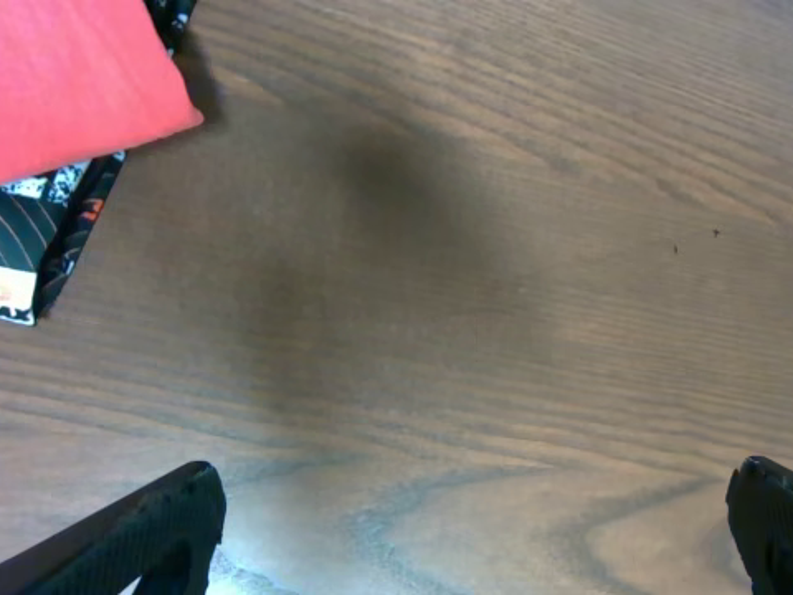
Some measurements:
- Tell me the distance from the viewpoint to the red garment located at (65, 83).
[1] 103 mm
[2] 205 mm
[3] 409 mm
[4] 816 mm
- [2]
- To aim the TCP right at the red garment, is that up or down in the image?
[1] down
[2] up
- [2]
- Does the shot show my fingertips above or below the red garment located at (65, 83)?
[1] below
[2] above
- [1]
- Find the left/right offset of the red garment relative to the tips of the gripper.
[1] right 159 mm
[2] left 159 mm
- [2]
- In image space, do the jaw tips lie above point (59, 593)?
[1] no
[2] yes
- [2]
